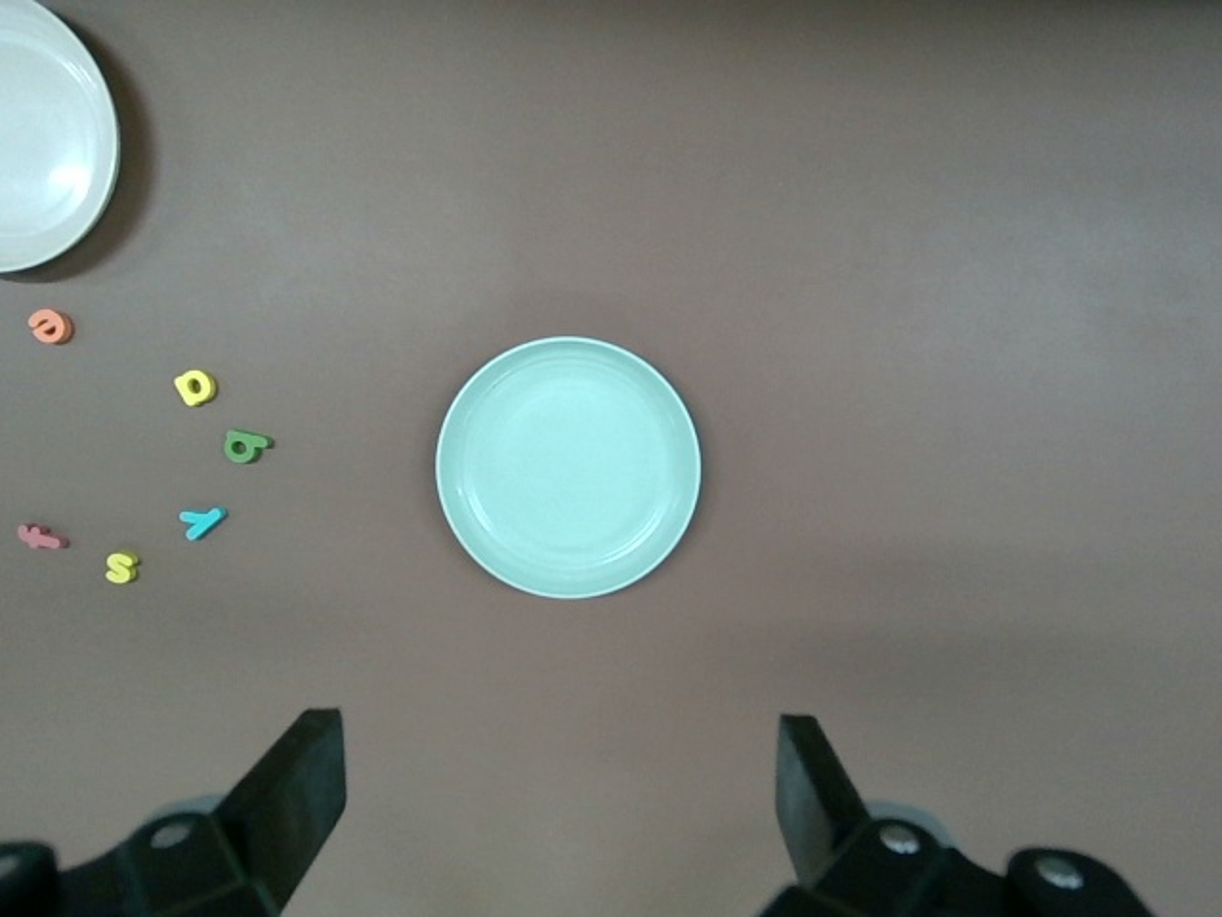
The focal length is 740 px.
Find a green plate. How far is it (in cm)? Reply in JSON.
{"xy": [568, 469], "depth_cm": 57.7}
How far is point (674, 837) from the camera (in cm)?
62.2
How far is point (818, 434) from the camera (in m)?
0.578
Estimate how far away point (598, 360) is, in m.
0.559
